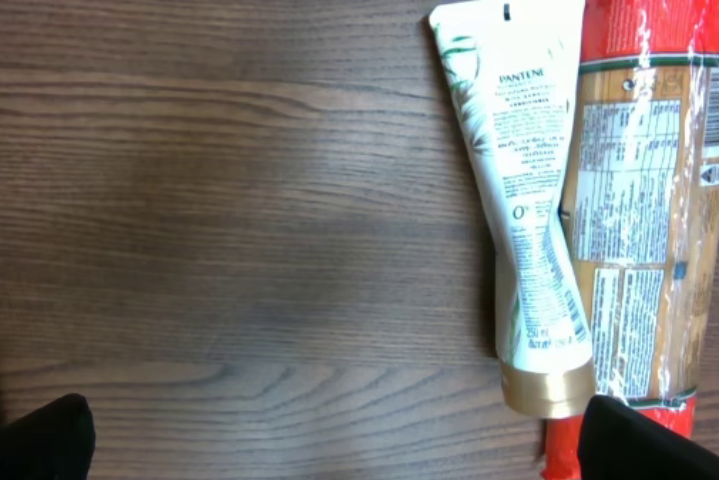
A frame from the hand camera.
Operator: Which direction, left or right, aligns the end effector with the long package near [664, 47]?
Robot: right
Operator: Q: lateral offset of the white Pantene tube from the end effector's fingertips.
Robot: right by 8.6 centimetres
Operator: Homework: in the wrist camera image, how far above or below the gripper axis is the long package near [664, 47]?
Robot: up by 6.6 centimetres
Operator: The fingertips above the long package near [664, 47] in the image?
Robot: no
